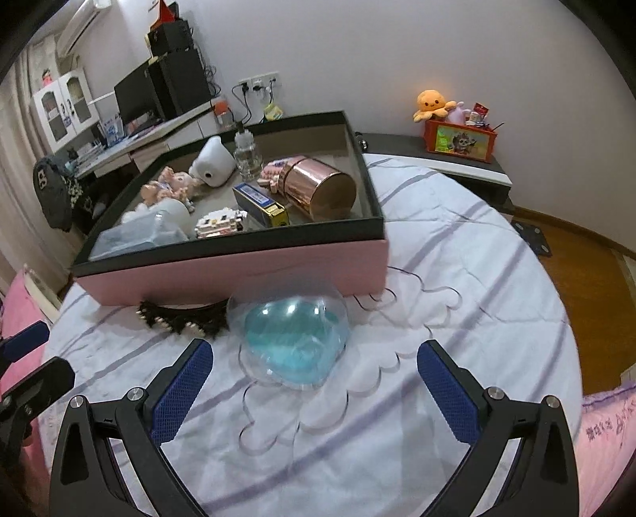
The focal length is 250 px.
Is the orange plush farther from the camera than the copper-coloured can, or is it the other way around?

The orange plush

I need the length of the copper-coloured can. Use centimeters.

6.5cm

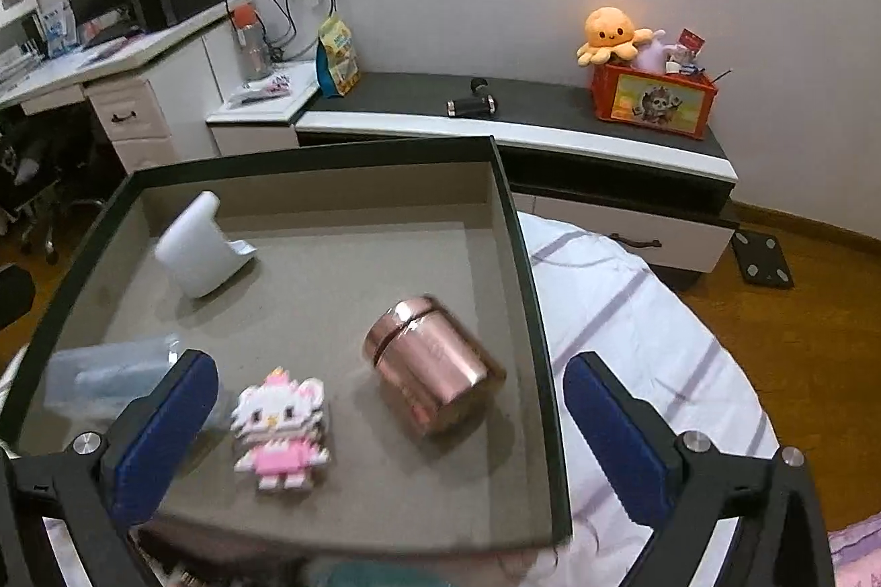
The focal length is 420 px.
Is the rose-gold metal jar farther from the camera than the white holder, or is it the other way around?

The white holder

